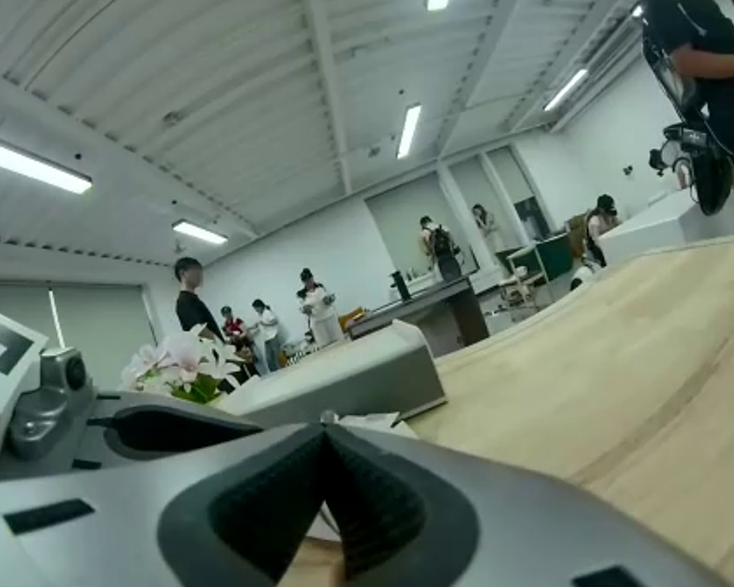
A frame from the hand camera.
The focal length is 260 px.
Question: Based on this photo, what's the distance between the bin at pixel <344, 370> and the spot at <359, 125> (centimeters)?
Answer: approximately 357 centimeters

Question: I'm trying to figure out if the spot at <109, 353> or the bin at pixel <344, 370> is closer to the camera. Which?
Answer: the bin at pixel <344, 370>

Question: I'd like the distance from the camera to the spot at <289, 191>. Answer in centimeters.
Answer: approximately 395 centimeters

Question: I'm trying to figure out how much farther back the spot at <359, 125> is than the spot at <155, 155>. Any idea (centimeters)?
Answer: approximately 123 centimeters

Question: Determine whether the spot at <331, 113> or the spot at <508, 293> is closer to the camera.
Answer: the spot at <331, 113>

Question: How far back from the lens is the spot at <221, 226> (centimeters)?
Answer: approximately 375 centimeters

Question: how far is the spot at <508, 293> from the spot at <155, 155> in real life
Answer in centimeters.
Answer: approximately 404 centimeters

